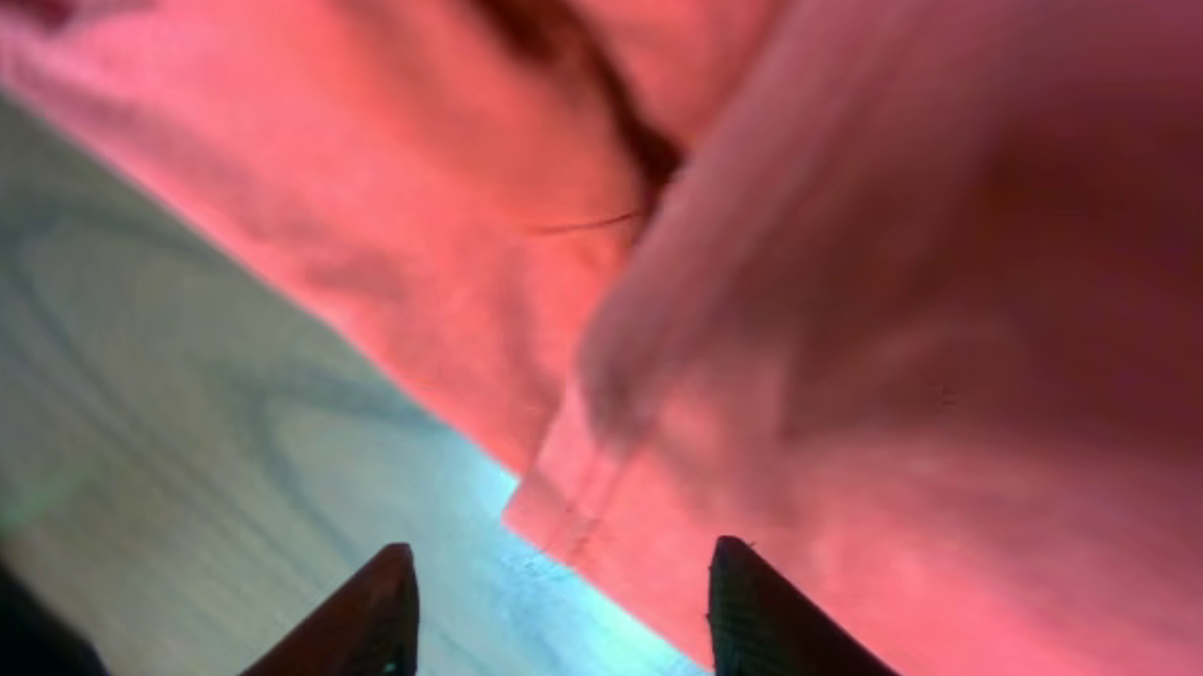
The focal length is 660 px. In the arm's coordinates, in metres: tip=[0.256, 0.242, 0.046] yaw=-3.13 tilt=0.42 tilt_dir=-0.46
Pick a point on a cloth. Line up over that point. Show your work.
Cloth: at (880, 381)
Where the gripper would land: (655, 451)
Error right in the picture: about 0.043 m
Error up in the picture: about 0.021 m
Picture right, in the arm's axes = (cos(yaw), sin(yaw)) = (cos(-3.13), sin(-3.13)) = (-1.000, -0.012)
Picture up, in the arm's axes = (-sin(yaw), cos(yaw)) = (0.012, -1.000)
Move = error right * picture right + error up * picture up = 0.043 * (-1.000, -0.012) + 0.021 * (0.012, -1.000) = (-0.043, -0.022) m
New position = tip + move = (0.256, 0.242) + (-0.043, -0.022) = (0.213, 0.220) m
Length of the move = sqrt((-0.043)^2 + (-0.022)^2) = 0.048 m
Lined up before moving (within 0.02 m)? 0.048 >= 0.02, so no
